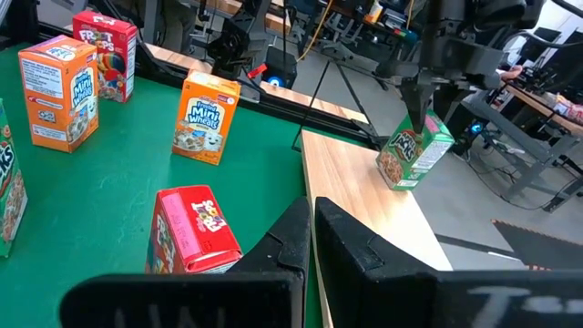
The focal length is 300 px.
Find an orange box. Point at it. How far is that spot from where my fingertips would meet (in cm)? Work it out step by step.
Where the fingertips would meet: at (319, 213), depth: about 10.9 cm
Orange box: at (59, 60), depth: about 30.8 cm
Ahead = object depth - fingertip depth = 30.8 - 10.9 = 19.9 cm
Right of the fingertips: about -25.1 cm
Down from the fingertips: about -12.5 cm
Straight-line distance = sqrt(ahead^2 + right^2 + down^2) = sqrt(19.9^2 + (-25.1)^2 + (-12.5)^2) = 34.4 cm
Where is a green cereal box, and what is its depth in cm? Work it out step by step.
Location: (412, 151)
Edges: (385, 179), (439, 119)
Size in the image = sqrt((439 - 385)^2 + (179 - 119)^2) = 81 px
True size: about 12.7 cm
Distance from the camera = focal length * true size / size in the image = 300 * 12.7 / 81 = 47.0 cm
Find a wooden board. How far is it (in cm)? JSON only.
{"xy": [341, 172], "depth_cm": 48.6}
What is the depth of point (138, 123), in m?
0.469
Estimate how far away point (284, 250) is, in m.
0.067
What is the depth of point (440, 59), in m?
0.400
